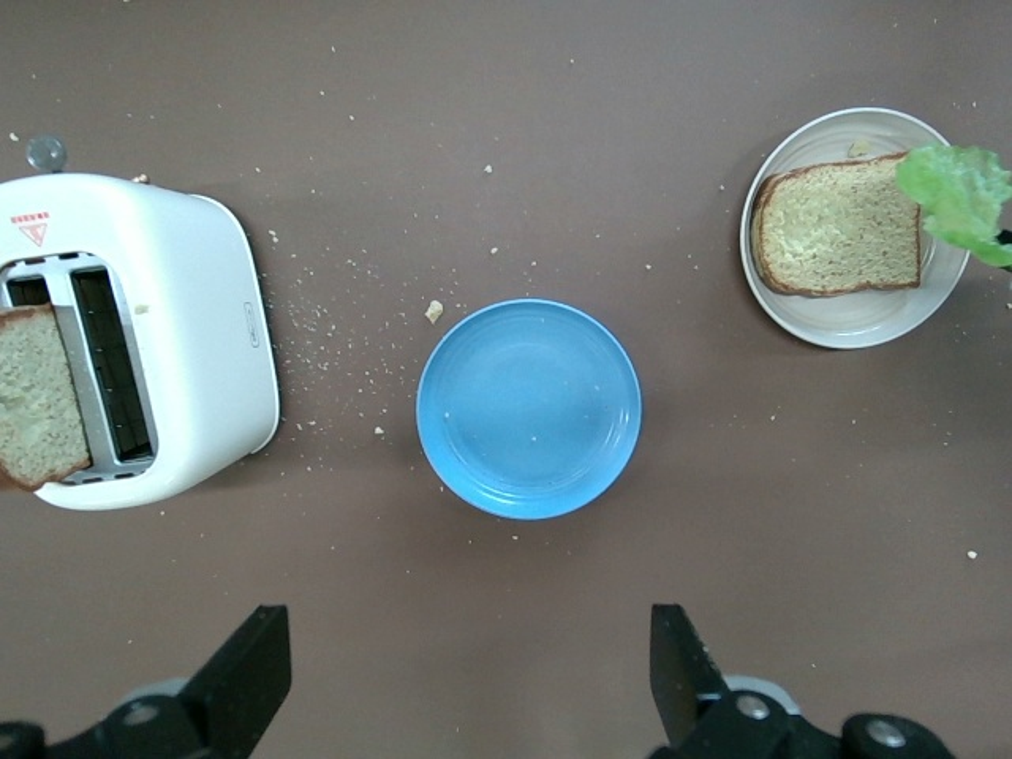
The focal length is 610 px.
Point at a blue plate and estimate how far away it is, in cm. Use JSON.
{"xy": [527, 405], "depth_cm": 55.7}
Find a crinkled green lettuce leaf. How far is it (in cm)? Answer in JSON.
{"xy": [957, 188], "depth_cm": 41.9}
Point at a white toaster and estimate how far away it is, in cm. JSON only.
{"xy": [176, 317], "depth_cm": 40.2}
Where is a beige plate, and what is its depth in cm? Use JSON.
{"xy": [862, 320], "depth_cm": 53.5}
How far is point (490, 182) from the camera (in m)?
0.530
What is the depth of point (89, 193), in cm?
37.7
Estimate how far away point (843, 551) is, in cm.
58.3
